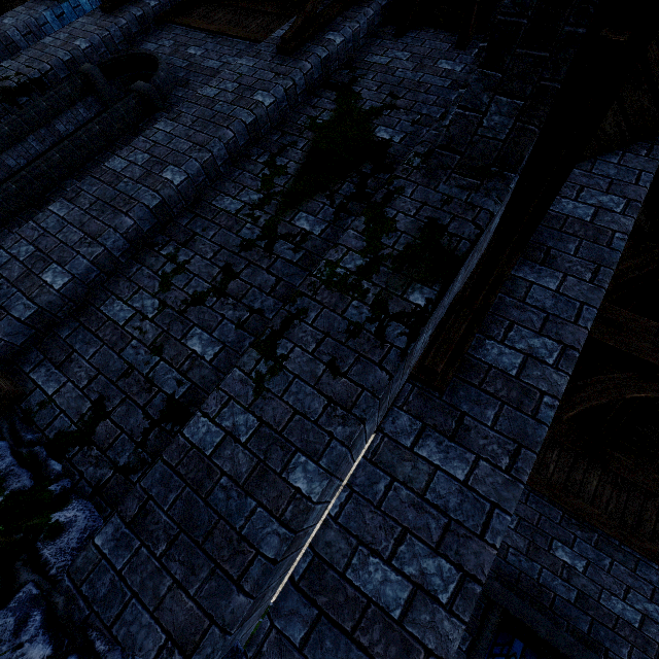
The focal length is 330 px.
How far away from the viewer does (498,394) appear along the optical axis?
6.72 ft

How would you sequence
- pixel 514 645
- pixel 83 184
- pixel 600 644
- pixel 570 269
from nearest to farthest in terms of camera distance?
pixel 570 269 → pixel 83 184 → pixel 600 644 → pixel 514 645

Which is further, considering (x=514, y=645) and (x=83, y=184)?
(x=514, y=645)

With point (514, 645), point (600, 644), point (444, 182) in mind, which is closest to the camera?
point (444, 182)

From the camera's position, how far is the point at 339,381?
2.21m

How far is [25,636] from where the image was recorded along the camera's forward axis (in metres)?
1.65

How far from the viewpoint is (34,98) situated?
5020mm

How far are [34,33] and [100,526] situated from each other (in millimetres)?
8773

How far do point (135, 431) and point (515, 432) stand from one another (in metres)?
2.64

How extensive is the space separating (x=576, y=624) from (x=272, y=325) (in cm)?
511

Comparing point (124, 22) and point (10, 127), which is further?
point (124, 22)

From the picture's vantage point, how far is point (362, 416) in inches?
82.9

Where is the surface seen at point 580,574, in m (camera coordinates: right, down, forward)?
(3.14, 3.07, 4.13)

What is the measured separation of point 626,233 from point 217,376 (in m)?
3.32

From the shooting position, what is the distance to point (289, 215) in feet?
11.0

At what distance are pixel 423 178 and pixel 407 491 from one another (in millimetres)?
2572

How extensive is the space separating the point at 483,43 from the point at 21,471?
4959 millimetres

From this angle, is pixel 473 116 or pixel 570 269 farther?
pixel 473 116

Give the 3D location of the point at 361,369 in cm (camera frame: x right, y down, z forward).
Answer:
(22, 27, 223)

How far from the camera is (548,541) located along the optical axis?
4320 mm

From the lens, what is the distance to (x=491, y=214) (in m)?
2.73

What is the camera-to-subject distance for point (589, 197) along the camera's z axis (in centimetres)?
267

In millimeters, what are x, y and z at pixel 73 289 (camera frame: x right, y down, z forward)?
(-2374, -368, 3057)
